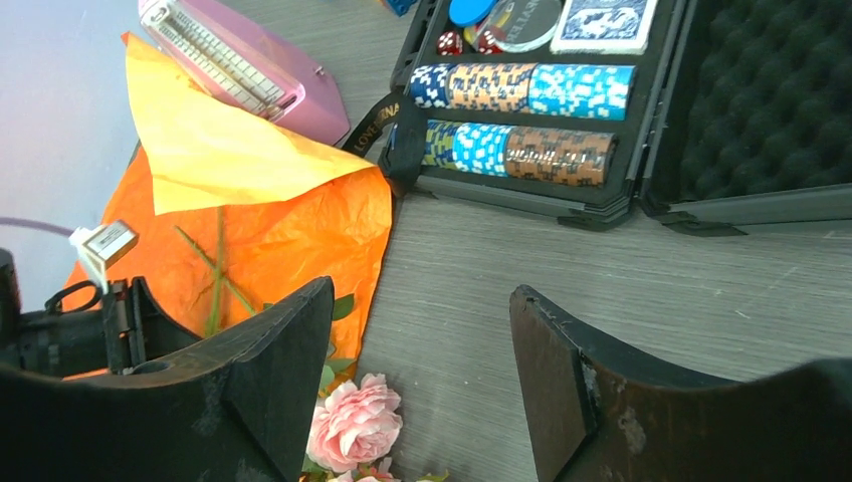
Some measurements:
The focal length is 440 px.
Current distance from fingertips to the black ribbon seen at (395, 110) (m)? approximately 0.269 m
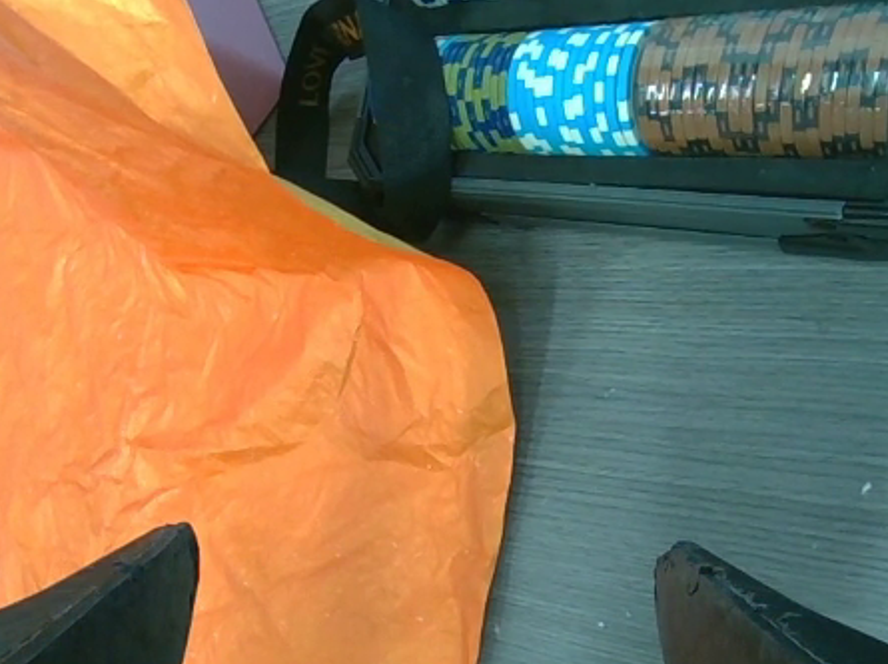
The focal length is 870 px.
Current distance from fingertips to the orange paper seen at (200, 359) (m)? approximately 0.329 m
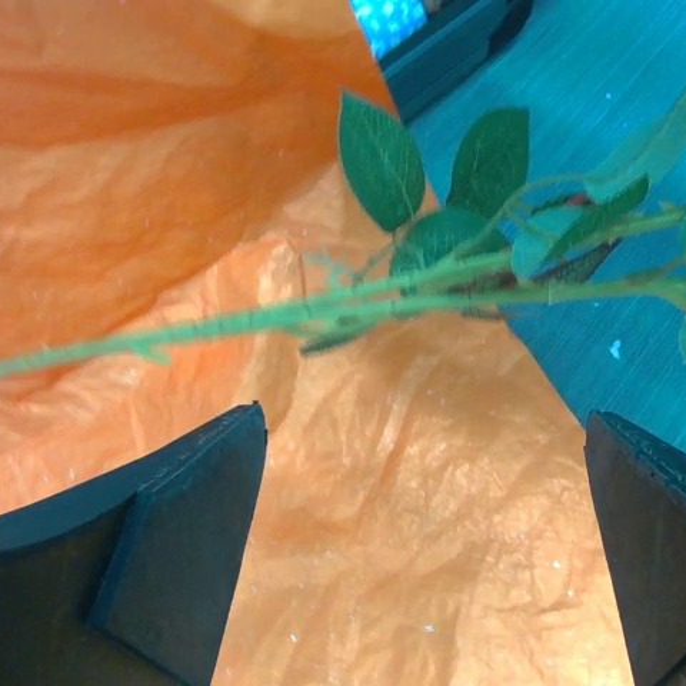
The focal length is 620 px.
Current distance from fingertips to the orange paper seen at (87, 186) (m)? approximately 0.176 m
